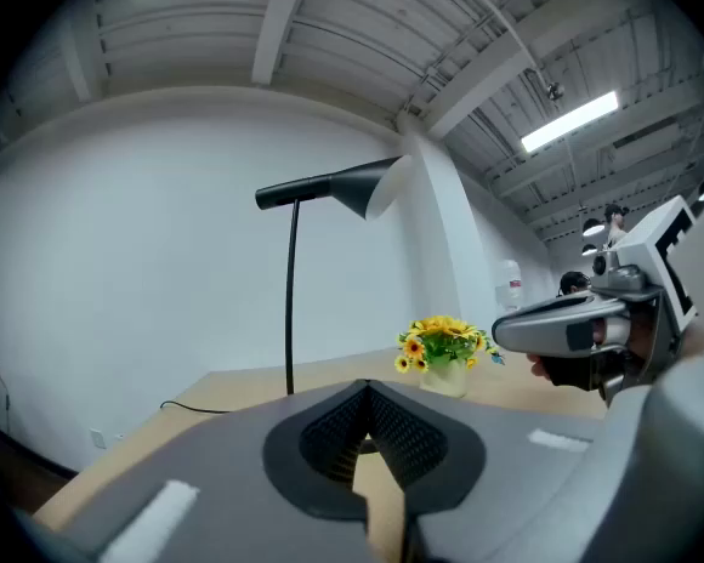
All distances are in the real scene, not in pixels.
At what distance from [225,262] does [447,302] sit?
1344mm

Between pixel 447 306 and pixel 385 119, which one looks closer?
pixel 447 306

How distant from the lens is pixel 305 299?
923mm

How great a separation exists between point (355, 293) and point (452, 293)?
67.8 centimetres

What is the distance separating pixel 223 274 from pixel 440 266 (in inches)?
52.67

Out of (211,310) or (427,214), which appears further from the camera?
(427,214)

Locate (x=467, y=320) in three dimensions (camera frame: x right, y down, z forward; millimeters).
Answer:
(783, 265, 1086)

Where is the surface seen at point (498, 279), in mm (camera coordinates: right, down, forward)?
(1421, -29, 1479)

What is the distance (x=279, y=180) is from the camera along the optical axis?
102.7 centimetres

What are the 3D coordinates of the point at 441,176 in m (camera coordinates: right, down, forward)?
(0.839, -1.022, 1.513)

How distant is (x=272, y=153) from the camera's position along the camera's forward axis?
105.4 cm

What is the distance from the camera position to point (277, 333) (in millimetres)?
819

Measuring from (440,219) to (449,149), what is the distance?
87.88 inches

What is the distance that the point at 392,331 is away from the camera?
3.606 feet

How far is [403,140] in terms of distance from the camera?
171.5 cm

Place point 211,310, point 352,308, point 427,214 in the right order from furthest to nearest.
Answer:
point 427,214
point 352,308
point 211,310

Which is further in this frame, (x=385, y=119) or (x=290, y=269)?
(x=385, y=119)

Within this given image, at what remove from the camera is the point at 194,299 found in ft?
2.29

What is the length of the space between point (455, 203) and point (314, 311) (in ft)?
5.01

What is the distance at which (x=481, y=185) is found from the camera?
8.714 ft

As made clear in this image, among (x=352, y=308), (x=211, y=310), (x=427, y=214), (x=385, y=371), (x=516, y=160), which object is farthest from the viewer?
(x=516, y=160)

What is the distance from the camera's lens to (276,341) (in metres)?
0.81

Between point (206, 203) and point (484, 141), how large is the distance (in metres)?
3.71
